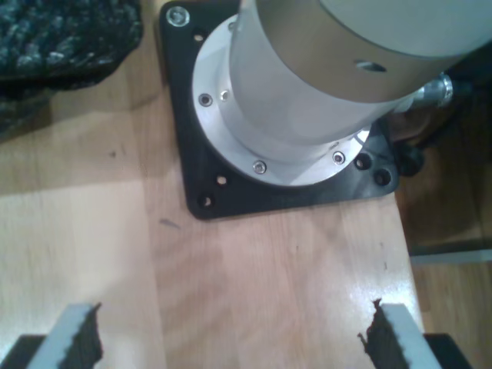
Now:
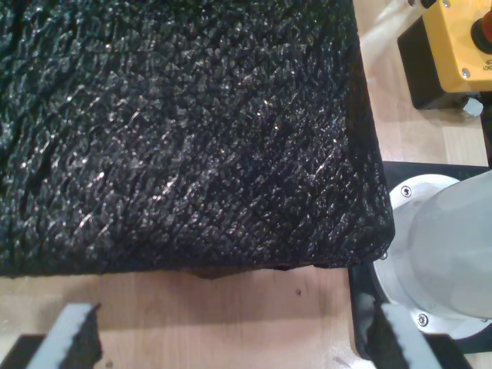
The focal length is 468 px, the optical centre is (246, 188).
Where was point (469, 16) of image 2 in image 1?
out of view
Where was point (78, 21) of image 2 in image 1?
out of view
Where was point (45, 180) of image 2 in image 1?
out of view
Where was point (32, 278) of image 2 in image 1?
out of view
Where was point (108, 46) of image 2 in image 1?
out of view
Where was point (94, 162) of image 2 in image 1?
out of view
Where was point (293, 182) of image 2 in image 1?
out of view
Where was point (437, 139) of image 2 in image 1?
out of view
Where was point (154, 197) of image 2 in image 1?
out of view
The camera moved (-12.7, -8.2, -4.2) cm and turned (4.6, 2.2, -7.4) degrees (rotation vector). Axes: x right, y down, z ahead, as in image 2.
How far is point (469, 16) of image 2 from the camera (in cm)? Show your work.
Same point in image 1: out of view, so can't triangulate
Depth ≈ 35.4 cm
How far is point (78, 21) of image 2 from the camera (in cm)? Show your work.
Same point in image 1: out of view, so can't triangulate
Depth ≈ 23.0 cm
